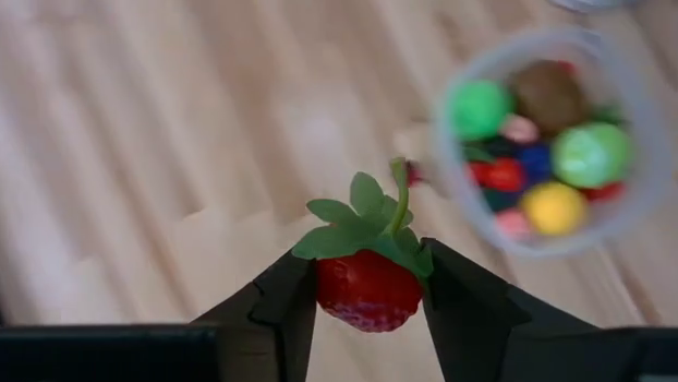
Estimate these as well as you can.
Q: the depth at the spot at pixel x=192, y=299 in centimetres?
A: 29.6
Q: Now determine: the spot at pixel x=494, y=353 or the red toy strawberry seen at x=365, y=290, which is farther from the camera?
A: red toy strawberry seen at x=365, y=290
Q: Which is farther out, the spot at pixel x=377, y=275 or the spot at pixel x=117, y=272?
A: spot at pixel x=117, y=272
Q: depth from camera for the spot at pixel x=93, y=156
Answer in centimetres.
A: 30.4
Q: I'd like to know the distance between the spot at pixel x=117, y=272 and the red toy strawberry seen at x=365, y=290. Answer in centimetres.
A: 28.7
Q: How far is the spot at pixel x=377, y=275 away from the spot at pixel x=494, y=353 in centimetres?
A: 3.3
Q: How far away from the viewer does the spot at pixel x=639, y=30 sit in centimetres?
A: 33.4
